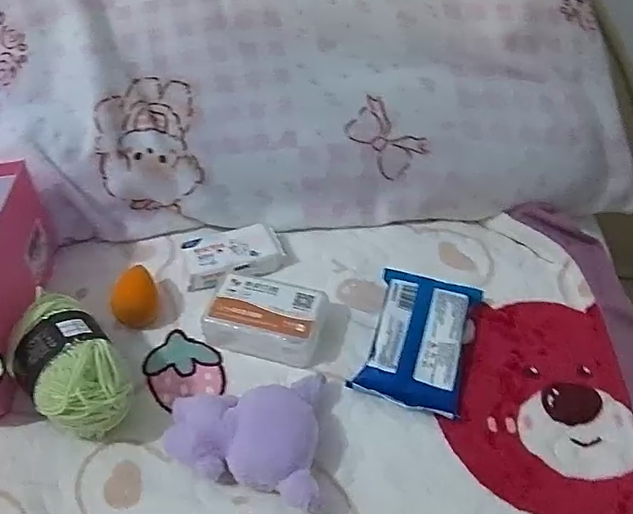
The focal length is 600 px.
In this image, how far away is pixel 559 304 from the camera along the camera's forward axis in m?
0.497

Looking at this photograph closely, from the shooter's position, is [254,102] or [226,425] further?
[254,102]

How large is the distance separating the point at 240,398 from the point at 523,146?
1.123 ft

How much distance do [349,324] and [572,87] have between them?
313 millimetres

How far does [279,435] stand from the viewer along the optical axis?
37.1 centimetres

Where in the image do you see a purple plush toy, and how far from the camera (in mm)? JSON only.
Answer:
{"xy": [264, 441], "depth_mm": 369}

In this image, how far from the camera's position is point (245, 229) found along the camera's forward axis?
1.758ft

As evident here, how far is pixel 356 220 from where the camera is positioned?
1.849ft

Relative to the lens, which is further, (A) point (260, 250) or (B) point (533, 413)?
(A) point (260, 250)

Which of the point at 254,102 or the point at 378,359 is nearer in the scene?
the point at 378,359

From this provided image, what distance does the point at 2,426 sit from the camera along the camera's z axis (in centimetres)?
40.8

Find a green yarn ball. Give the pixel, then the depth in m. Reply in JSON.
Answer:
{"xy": [76, 372], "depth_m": 0.368}

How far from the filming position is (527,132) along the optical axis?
0.532 meters

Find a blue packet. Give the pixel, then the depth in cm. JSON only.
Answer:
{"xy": [419, 339], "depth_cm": 44.9}

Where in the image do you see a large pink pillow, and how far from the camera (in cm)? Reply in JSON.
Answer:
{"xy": [272, 33], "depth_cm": 51.7}

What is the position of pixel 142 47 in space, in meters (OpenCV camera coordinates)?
(-0.148, -0.196, 0.517)

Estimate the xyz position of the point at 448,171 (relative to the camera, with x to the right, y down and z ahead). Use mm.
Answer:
(120, -81, 543)

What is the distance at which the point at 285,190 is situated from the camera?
0.547 m

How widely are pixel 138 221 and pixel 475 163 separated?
311mm

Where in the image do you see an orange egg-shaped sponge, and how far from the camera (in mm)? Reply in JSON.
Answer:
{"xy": [135, 294], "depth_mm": 469}

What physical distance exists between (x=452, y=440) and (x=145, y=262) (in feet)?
1.004

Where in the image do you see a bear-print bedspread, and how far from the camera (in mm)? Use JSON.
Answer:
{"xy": [558, 449], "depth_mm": 394}

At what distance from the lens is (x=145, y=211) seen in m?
0.542
